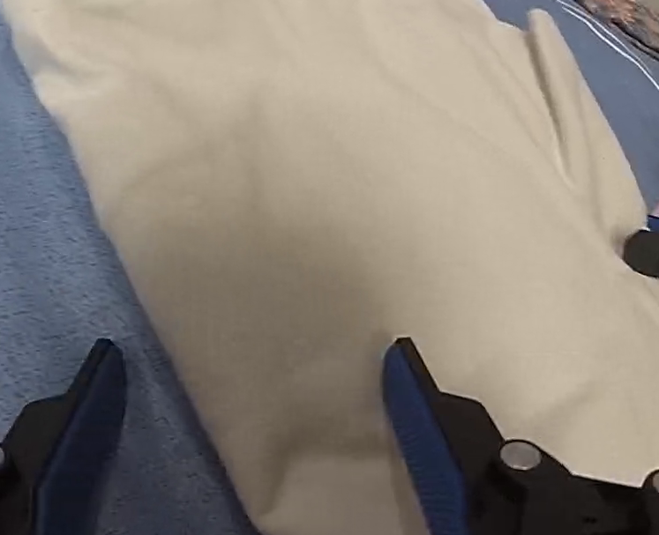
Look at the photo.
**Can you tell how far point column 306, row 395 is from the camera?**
Somewhere near 4.5 inches.

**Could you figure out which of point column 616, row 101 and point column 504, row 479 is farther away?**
I'd go with point column 616, row 101.

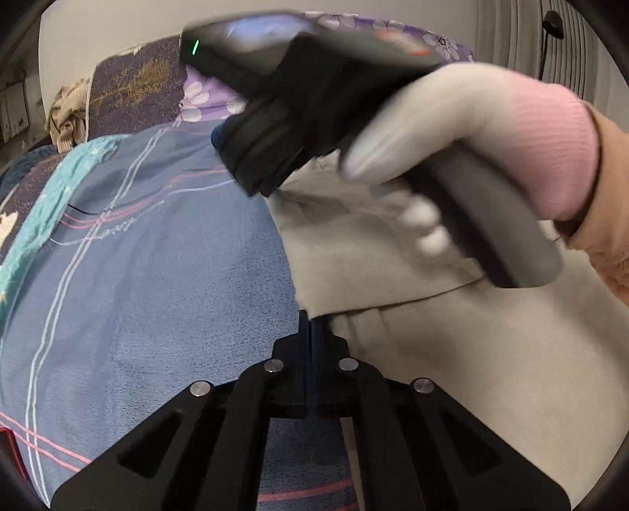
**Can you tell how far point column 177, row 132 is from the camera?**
Somewhere near 18.5 inches.

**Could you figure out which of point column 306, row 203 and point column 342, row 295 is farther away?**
I'd go with point column 306, row 203.

